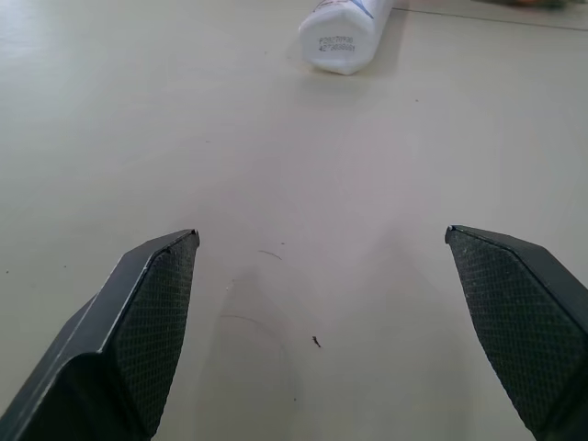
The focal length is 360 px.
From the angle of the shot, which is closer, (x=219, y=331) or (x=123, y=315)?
(x=123, y=315)

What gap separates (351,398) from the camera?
0.092 m

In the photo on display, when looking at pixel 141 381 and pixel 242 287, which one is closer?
pixel 141 381

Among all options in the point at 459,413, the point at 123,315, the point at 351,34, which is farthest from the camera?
the point at 351,34

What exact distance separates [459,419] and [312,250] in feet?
0.208

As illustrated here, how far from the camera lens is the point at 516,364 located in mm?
70

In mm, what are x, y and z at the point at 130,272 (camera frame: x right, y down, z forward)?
(-30, 10, 69)

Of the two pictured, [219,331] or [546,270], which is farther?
[219,331]

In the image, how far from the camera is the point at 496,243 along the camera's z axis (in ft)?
0.253

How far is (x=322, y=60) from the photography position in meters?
0.210

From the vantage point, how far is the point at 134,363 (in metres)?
0.061

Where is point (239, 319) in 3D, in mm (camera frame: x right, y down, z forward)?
(-15, 30, 108)

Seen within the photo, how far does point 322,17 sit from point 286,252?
141 millimetres

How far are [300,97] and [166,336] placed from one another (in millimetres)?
152

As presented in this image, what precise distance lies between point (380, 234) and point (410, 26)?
206 millimetres

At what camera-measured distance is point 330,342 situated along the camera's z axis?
103 millimetres

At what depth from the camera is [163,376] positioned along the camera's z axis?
7.1 cm

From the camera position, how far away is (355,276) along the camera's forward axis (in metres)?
0.117

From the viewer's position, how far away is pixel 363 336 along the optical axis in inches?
4.05

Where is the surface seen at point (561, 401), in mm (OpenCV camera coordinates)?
(46, 30, 60)

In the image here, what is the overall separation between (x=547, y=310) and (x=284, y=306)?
0.068 meters

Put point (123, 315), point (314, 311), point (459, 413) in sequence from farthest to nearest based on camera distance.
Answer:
point (314, 311), point (459, 413), point (123, 315)

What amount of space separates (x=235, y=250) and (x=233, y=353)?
0.119ft
